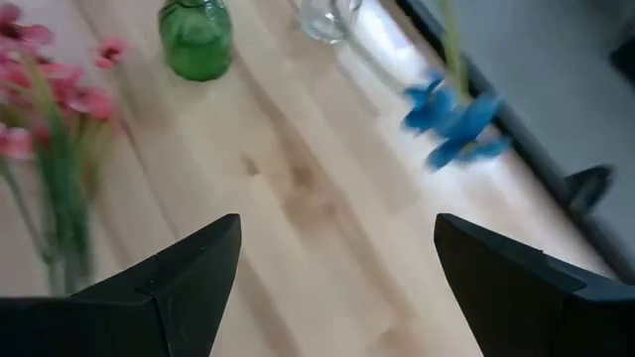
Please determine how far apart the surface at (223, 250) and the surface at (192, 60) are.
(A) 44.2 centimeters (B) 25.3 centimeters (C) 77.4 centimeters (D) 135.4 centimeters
(B) 25.3 centimeters
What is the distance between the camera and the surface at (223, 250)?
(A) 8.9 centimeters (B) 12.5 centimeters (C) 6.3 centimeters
(A) 8.9 centimeters
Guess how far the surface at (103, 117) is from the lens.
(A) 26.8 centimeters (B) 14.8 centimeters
(A) 26.8 centimeters
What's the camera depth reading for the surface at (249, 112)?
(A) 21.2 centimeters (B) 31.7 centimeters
(B) 31.7 centimeters
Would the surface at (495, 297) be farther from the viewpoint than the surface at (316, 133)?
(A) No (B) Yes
(A) No
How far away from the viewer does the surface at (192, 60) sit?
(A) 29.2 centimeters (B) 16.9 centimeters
(A) 29.2 centimeters
